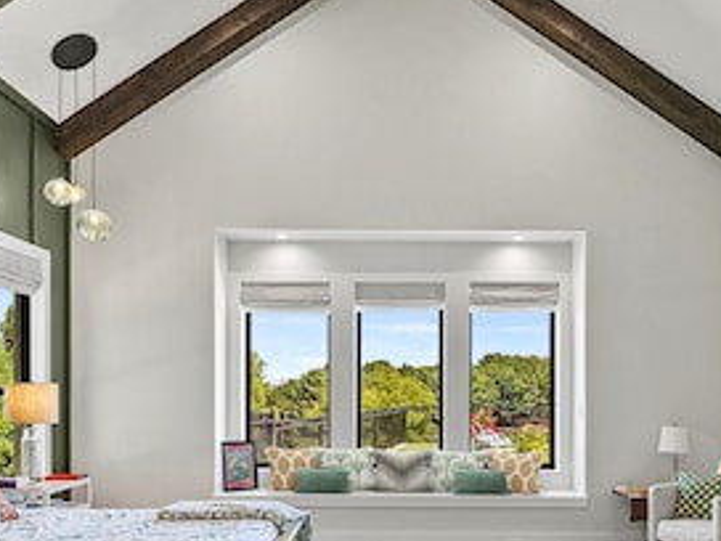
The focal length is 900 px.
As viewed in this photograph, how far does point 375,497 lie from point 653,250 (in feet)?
9.23

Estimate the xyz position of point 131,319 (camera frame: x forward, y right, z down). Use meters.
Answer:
(6.89, -1.72, 0.39)

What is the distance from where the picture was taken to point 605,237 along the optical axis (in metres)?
6.85

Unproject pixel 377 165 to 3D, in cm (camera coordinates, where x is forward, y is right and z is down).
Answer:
(694, 14, -76)

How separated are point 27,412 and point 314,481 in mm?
2269

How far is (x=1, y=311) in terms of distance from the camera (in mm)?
5978

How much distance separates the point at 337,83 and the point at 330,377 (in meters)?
2.26

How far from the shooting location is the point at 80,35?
19.4 feet

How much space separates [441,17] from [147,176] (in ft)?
8.23

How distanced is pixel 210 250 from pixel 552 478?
3.21 metres

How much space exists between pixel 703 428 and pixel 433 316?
2260 mm

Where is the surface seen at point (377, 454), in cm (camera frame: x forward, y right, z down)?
(691, 14, 144)

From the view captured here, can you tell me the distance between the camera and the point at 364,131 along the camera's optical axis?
697 cm

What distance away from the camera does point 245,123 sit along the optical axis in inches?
276

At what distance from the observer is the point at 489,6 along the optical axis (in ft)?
23.2

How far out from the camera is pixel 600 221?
6860 mm

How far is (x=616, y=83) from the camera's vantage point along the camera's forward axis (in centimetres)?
683

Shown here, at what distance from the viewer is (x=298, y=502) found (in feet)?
21.5
